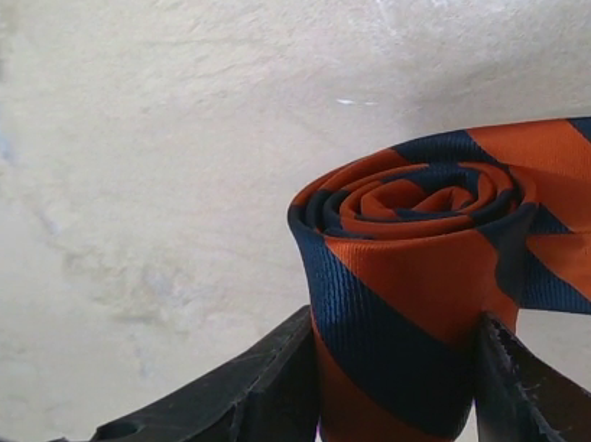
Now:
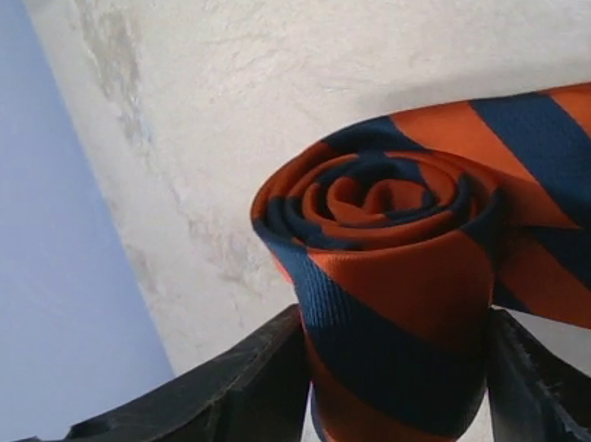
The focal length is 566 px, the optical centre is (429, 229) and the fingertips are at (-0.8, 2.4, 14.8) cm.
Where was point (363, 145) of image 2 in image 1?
[436, 156]
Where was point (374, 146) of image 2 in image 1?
[448, 157]
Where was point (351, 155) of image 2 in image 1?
[423, 164]
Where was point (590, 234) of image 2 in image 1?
out of view
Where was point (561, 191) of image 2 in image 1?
out of view
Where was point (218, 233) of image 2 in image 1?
[123, 266]
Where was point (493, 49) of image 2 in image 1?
[571, 74]
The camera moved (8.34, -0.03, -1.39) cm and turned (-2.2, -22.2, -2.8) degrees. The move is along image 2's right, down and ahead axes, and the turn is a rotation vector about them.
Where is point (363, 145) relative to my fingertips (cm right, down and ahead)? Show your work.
In image 1: (436, 156)
Lens distortion: small
With the camera's turn undone = (436, 156) rotated by (2.2, 22.2, 2.8) degrees = (674, 132)
Parallax in x = 674 - 363 = 311 px
Pixels from centre = 674 - 429 = 245 px
Depth = (focal length × move right - pixels from centre × move ahead) / parallax = (566 × 8.34 - 245 × (-1.39)) / 311 = (4720.44 - (-340.55)) / 311 = 5060.99 / 311 = 16.3 cm
Right of the camera = (x - centre x) × depth / focal length = (363 - 429) × 16.3 / 566 = -1.9 cm
Down from the camera = (y - centre y) × depth / focal length = (145 - 229) × 16.3 / 566 = -2.4 cm
From the fingertips = (right, down, depth) - fingertips = (-1.9, -2.4, 16.3) - (-0.8, 2.4, 14.8) = (-1.1, -4.8, 1.5) cm
Between the fingers? no
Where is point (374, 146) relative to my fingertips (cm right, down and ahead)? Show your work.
In image 1: (448, 157)
Lens distortion: small
With the camera's turn undone = (448, 157) rotated by (2.2, 22.2, 2.8) degrees = (688, 133)
Parallax in x = 688 - 374 = 314 px
Pixels from centre = 688 - 429 = 259 px
Depth = (focal length × move right - pixels from centre × move ahead) / parallax = (566 × 8.34 - 259 × (-1.39)) / 314 = (4720.44 - (-360.01)) / 314 = 5080.45 / 314 = 16.2 cm
Right of the camera = (x - centre x) × depth / focal length = (374 - 429) × 16.2 / 566 = -1.6 cm
Down from the camera = (y - centre y) × depth / focal length = (146 - 229) × 16.2 / 566 = -2.4 cm
From the fingertips = (right, down, depth) - fingertips = (-1.6, -2.4, 16.2) - (-0.8, 2.4, 14.8) = (-0.8, -4.8, 1.4) cm
Between the fingers? no
